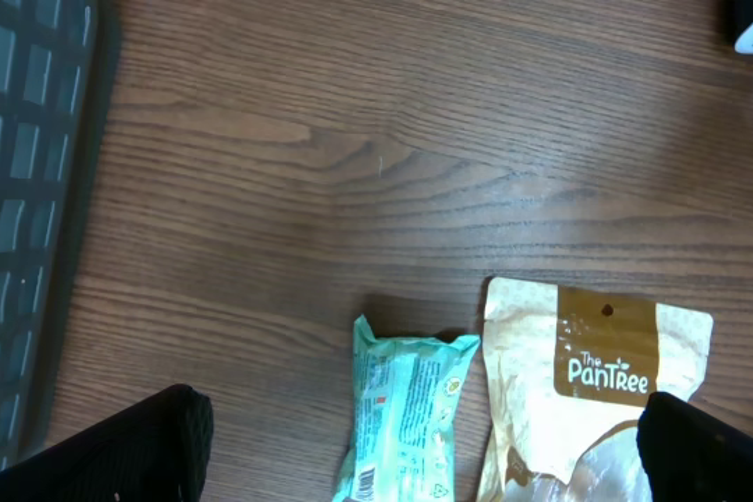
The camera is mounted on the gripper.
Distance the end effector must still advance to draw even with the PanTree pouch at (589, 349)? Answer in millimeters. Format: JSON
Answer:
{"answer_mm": 151}
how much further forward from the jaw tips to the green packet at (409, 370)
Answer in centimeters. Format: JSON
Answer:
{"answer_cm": 13.9}
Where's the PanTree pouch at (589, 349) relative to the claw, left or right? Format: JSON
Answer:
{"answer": "right"}
